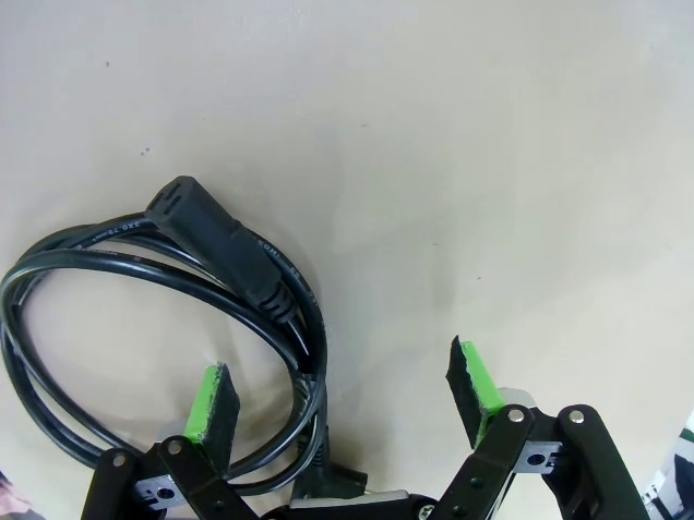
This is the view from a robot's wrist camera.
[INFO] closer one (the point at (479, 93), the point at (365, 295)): point at (479, 93)
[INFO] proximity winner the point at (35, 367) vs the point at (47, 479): point at (35, 367)
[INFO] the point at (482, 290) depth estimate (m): 0.160
